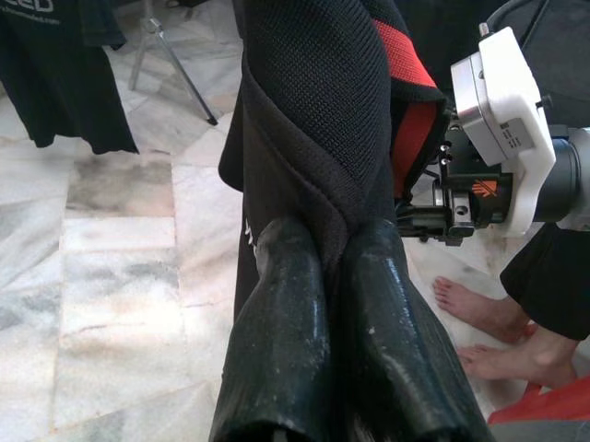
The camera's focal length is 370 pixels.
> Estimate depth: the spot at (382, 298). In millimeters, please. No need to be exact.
Depth: 60 millimeters.
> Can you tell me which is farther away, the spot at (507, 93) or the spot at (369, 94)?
The more distant is the spot at (507, 93).
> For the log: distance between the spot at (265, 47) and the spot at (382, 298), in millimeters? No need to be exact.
Around 62 millimeters, point to point.
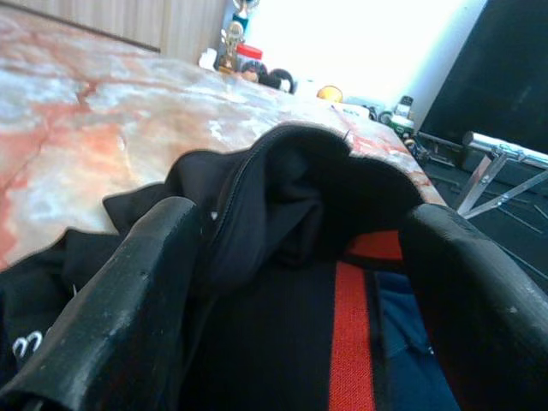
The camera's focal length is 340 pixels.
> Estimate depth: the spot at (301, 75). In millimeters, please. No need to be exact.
Depth: 1340 millimeters.
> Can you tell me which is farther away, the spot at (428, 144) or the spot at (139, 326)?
The more distant is the spot at (428, 144).
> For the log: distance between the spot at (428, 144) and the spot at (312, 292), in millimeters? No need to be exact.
Around 1272 millimeters, point to point.
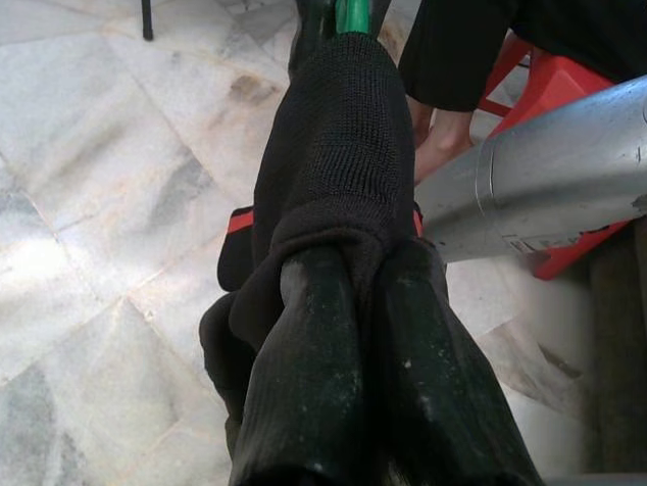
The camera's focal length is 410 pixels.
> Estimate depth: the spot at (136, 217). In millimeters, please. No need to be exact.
Depth: 794 millimeters.
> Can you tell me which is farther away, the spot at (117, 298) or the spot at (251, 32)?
The more distant is the spot at (251, 32).
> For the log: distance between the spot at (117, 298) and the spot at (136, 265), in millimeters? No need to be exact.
Around 67 millimeters, point to point.
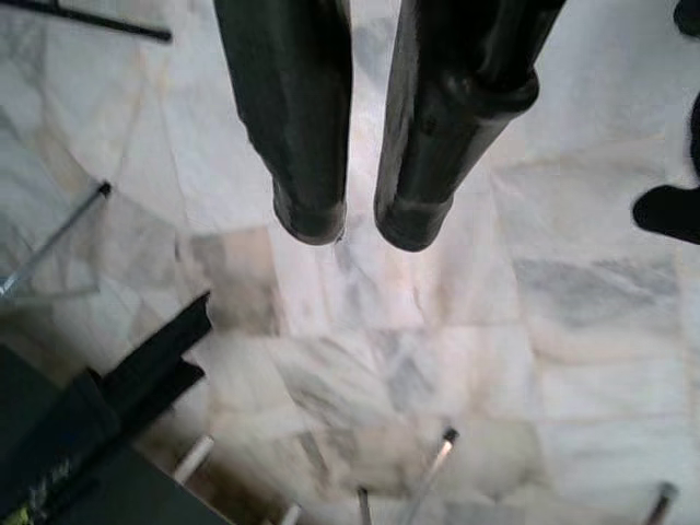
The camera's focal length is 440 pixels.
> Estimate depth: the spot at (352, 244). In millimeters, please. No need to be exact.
Depth: 865 millimeters.
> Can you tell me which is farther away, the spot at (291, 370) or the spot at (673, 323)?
The more distant is the spot at (291, 370).
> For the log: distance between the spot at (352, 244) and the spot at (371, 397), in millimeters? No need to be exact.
Around 423 millimeters, point to point.
